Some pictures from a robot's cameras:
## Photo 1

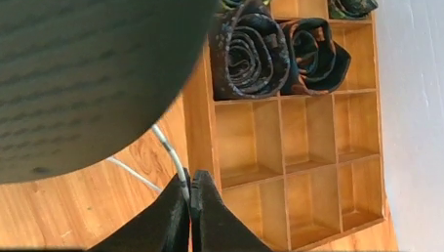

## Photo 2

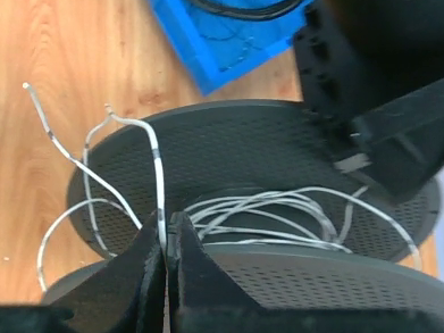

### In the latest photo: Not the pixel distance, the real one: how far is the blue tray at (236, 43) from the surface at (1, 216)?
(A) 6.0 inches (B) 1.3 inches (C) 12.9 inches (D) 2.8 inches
(C)

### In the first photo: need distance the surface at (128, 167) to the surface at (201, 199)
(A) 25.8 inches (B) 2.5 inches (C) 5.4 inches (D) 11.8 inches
(D)

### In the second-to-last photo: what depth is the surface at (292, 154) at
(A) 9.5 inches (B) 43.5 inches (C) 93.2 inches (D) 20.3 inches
(D)

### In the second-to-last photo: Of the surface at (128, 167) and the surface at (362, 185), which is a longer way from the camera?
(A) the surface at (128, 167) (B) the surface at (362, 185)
(B)

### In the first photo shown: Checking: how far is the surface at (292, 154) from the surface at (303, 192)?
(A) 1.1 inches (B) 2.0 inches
(B)

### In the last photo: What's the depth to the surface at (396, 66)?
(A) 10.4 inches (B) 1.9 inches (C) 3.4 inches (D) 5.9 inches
(D)

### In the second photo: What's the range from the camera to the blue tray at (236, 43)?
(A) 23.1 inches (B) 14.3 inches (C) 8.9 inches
(A)

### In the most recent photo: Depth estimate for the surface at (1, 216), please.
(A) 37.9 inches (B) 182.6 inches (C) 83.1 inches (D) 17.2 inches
(D)

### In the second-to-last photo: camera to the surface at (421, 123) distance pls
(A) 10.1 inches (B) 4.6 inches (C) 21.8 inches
(C)

